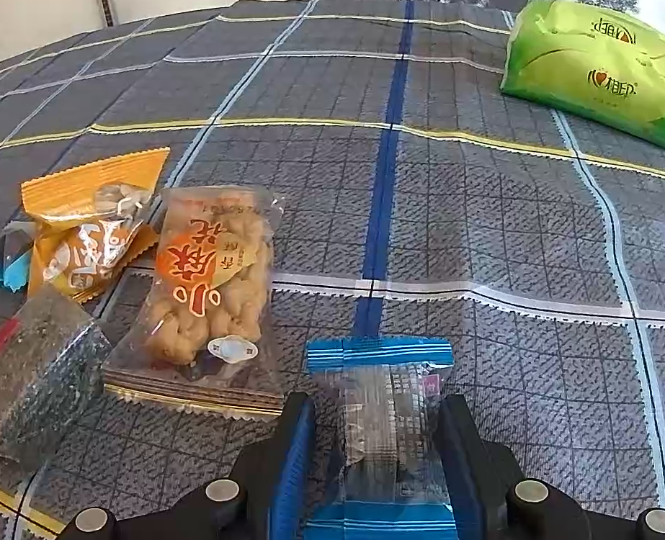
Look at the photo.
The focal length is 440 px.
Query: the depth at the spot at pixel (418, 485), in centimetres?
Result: Approx. 9.7 centimetres
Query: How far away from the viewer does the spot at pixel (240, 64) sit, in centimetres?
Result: Approx. 30.8 centimetres
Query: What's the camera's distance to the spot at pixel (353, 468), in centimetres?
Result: Approx. 10.0 centimetres
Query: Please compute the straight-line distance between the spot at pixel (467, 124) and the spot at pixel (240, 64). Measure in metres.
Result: Approx. 0.181 metres
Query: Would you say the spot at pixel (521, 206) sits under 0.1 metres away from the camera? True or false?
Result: False
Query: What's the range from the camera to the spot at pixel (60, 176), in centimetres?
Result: Approx. 13.9 centimetres
